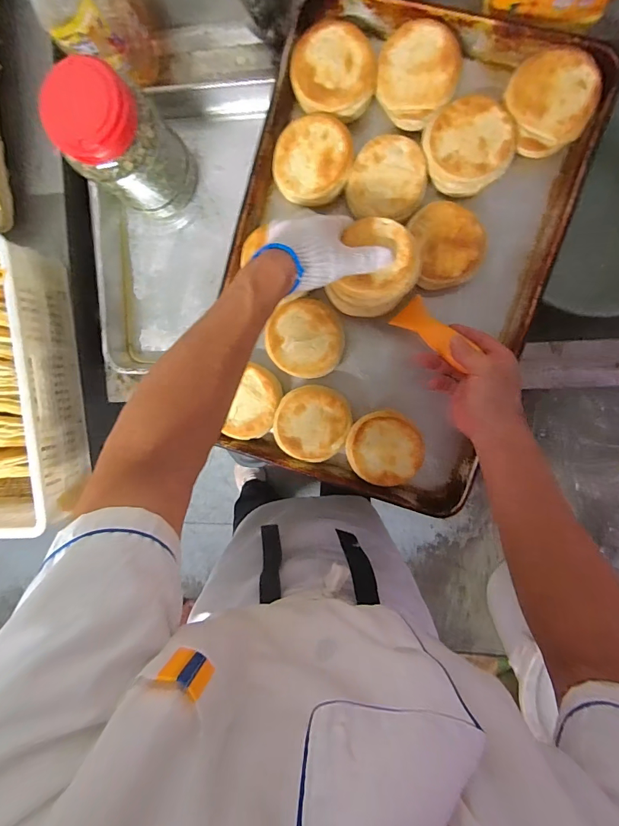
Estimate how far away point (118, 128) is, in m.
0.466
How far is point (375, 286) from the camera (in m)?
0.457
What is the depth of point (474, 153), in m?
0.479
